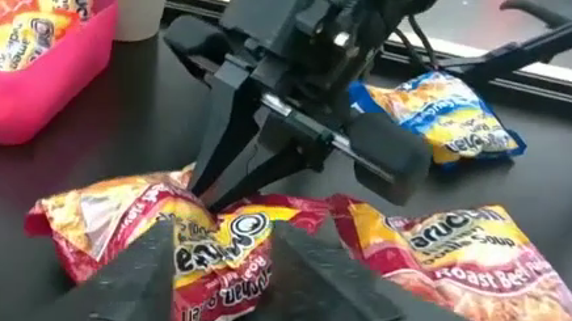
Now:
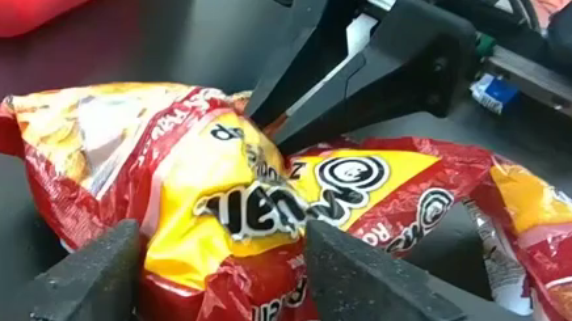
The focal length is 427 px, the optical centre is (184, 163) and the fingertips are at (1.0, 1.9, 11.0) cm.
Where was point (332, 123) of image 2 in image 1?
[244, 188]
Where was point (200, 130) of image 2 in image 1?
[150, 216]
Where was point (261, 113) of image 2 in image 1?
[200, 182]
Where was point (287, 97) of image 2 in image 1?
[215, 171]
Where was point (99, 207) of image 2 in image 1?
[97, 264]
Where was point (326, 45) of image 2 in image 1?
[237, 133]
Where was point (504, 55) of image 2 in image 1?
[340, 140]
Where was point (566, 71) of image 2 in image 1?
[368, 158]
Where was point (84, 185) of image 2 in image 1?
[88, 253]
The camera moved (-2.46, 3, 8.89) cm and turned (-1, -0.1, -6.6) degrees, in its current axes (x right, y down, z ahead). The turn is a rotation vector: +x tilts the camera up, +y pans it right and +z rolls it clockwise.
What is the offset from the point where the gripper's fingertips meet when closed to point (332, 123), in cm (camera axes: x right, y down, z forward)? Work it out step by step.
Same point in image 1: (244, 188)
Lens distortion: small
Corrected for the turn = (244, 188) rotated by (1, 0.1, 6.6) degrees = (242, 187)
Disparity in x = 242 - 332 = -90 px
Pixels from centre = 242 - 184 = 58 px
Depth = (focal length · move right - pixels from centre · move ahead) / disparity = (427 · (-2.46) - 58 · 8.89) / (-90) = (-1050.42 - 515.62) / (-90) = -1566.04 / (-90) = 17.4 cm
Right of the camera = (x - centre x) · depth / focal length = (332 - 184) · 17.4 / 427 = 6.0 cm
Down from the camera = (y - centre y) · depth / focal length = (123 - 163) · 17.4 / 427 = -1.6 cm
Offset = (right, down, depth) - fingertips = (6.0, -1.6, 17.4) - (1.0, 1.9, 11.0) = (5.0, -3.5, 6.4) cm
Would closing now pinch that exact spot? no
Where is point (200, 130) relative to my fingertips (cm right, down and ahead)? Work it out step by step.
Same point in image 1: (150, 216)
Lens distortion: small
Corrected for the turn = (150, 216) rotated by (1, 0.1, 6.6) degrees = (145, 204)
Disparity in y = 204 - 130 = 74 px
Pixels from centre = 204 - 163 = 41 px
Depth = (focal length · move down - pixels from centre · move ahead) / disparity = (427 · 3 - 41 · 8.89) / 74 = (1281 - 364.49) / 74 = 916.51 / 74 = 12.4 cm
Right of the camera = (x - centre x) · depth / focal length = (200 - 184) · 12.4 / 427 = 0.5 cm
Down from the camera = (y - centre y) · depth / focal length = (130 - 163) · 12.4 / 427 = -1.0 cm
Offset = (right, down, depth) - fingertips = (0.5, -1.0, 12.4) - (1.0, 1.9, 11.0) = (-0.5, -2.9, 1.4) cm
Would closing now pinch that exact spot? no
